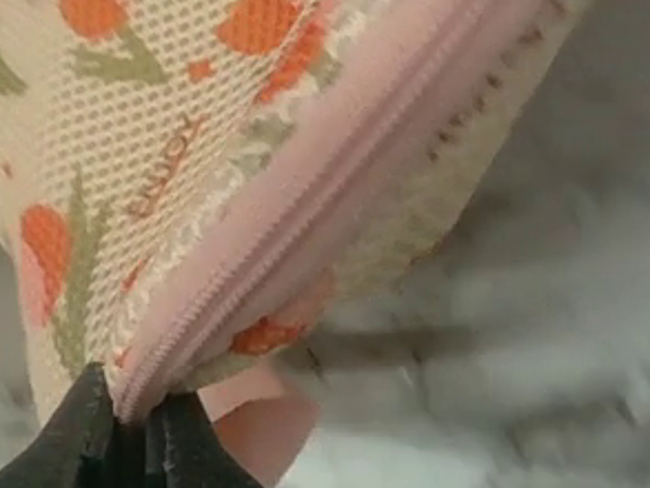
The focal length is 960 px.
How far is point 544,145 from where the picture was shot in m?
0.220

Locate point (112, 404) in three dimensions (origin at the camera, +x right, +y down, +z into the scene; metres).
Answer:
(-0.028, 0.021, 0.123)

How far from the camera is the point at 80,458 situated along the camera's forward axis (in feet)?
0.330

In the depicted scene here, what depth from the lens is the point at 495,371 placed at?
22.6 cm

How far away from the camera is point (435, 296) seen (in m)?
0.235

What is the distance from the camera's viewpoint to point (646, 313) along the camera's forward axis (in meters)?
0.206

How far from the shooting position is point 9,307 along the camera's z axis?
312mm

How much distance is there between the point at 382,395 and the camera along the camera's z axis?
24.4 cm

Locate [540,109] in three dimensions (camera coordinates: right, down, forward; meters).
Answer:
(0.046, -0.029, 0.220)

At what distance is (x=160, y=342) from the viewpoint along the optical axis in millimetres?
120

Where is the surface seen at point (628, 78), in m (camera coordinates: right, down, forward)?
(0.061, -0.034, 0.209)

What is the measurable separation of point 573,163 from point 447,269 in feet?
0.125

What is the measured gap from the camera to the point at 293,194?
0.106 m

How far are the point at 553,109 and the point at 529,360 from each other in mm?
55
